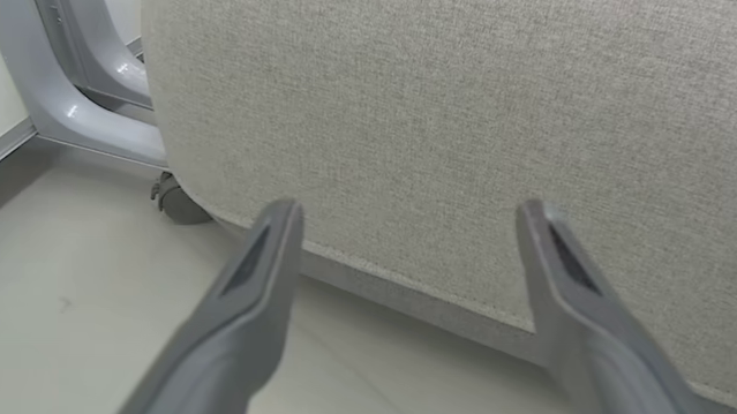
Using depth, how far is the spot at column 465, row 4 from the spot at column 633, row 248?
Answer: 14.4 centimeters
Using depth, how far is the spot at column 23, row 324 from the spot at column 197, row 333?
Answer: 49.9 centimeters
Using depth, how far is the spot at column 307, row 112 from the spot at column 731, row 231?
Answer: 22.0 centimeters
Which of the two, the spot at column 23, row 324 or the spot at column 731, row 231, is further from the camera?
Answer: The spot at column 23, row 324
Can you tell if the spot at column 633, row 248 is more than 60 centimeters away from the camera? Yes or no?
Answer: No
